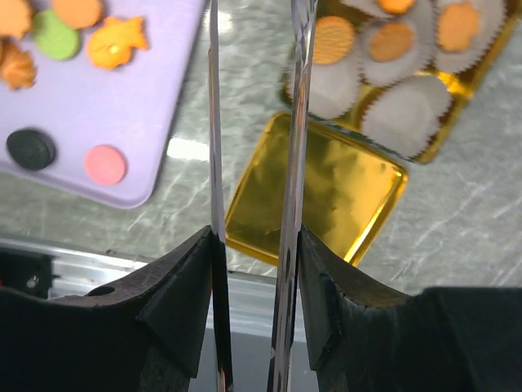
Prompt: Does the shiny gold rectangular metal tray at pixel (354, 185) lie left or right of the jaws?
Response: right

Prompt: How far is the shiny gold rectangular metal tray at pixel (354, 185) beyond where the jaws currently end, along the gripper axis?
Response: around 17.1 cm

